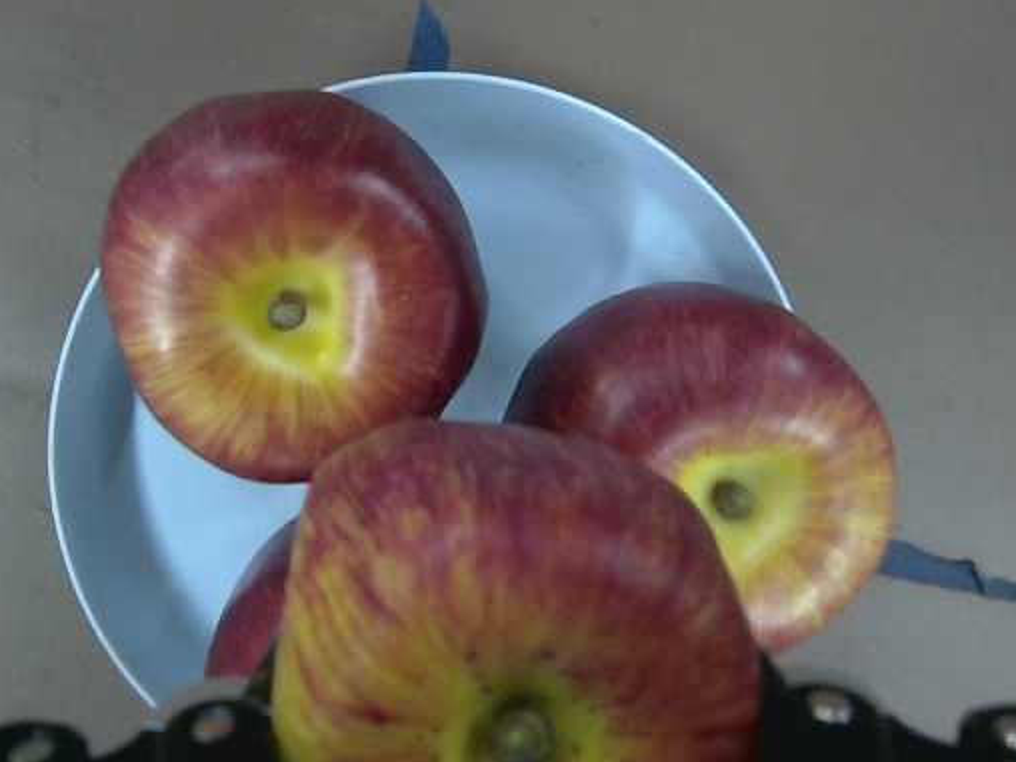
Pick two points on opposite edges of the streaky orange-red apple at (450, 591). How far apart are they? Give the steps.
True span: about 5.7 cm
Edges: (287, 591), (735, 591)
Span in pixels = 735 - 287 = 448 px
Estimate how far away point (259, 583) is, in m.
0.196
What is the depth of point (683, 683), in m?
0.109
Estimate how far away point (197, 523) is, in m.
0.233
